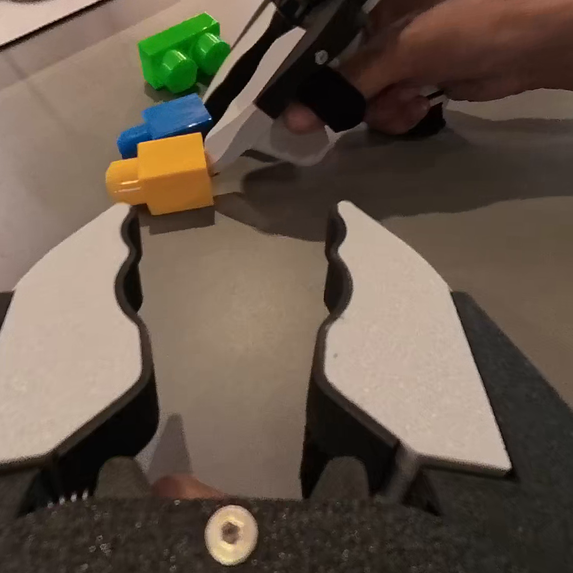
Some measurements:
### What's the z-distance of the green two-stud block at (183, 51) from the camera? Tell me briefly.
That's 294 millimetres.

### Determine whether pixel (56, 435) is located at a distance greater than 100 millimetres from the camera. Answer yes or no.
No

### Checking: how far is the yellow one-stud block at (172, 174) from my camera right now? Tell me briefly.
220 millimetres, roughly.

### Depth to pixel (330, 410), please. Tell me briefly.
Estimated at 75 millimetres.

